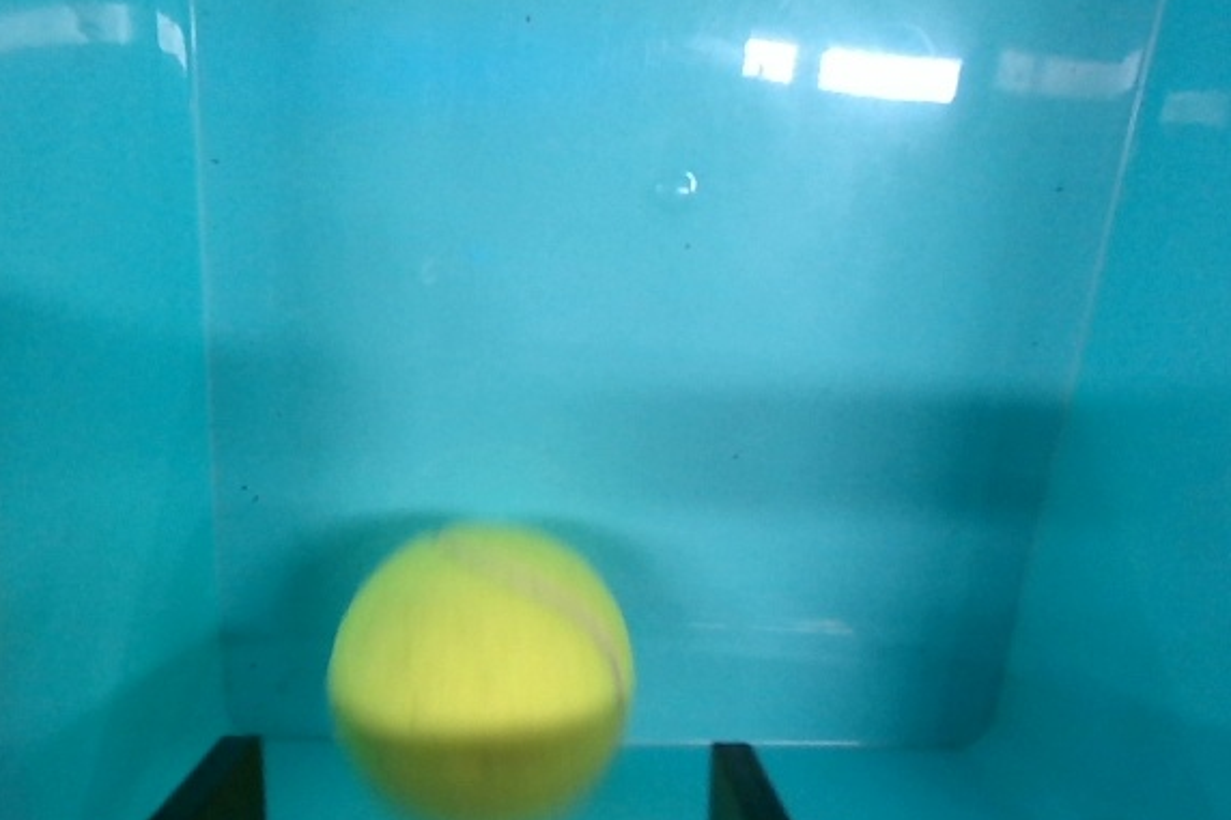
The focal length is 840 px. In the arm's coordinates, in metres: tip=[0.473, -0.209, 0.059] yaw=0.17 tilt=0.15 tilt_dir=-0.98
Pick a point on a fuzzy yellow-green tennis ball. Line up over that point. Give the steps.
Fuzzy yellow-green tennis ball: pixel (483, 659)
Where the gripper would land: (491, 711)
Error right in the image ≈ -0.001 m
Error up in the image ≈ 0.009 m
Image right, in the arm's axes = (cos(yaw), sin(yaw)) = (cos(0.17), sin(0.17)) = (0.986, 0.169)
Image up, in the arm's axes = (-sin(yaw), cos(yaw)) = (-0.169, 0.986)
Move = error right * image right + error up * image up = -0.001 * (0.986, 0.169) + 0.009 * (-0.169, 0.986) = (-0.003, 0.009) m
Target = tip + move = (0.473, -0.209) + (-0.003, 0.009) = (0.470, -0.200) m
Distance to move = sqrt((-0.003)^2 + 0.009^2) = 0.009 m
Lined up already (within 0.02 m)? 0.009 < 0.02, so yes
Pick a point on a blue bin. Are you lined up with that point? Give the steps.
Blue bin: pixel (788, 276)
Where the gripper would land: (491, 711)
Error right in the image ≈ 0.076 m
Error up in the image ≈ 0.092 m
Image right, in the arm's axes = (cos(yaw), sin(yaw)) = (cos(0.17), sin(0.17)) = (0.986, 0.169)
Image up, in the arm's axes = (-sin(yaw), cos(yaw)) = (-0.169, 0.986)
Move = error right * image right + error up * image up = 0.076 * (0.986, 0.169) + 0.092 * (-0.169, 0.986) = (0.059, 0.104) m
Target = tip + move = (0.473, -0.209) + (0.059, 0.104) = (0.532, -0.105) m
Distance to move = sqrt(0.059^2 + 0.104^2) = 0.120 m
Lined up (within 0.02 m)? 0.120 >= 0.02, so no
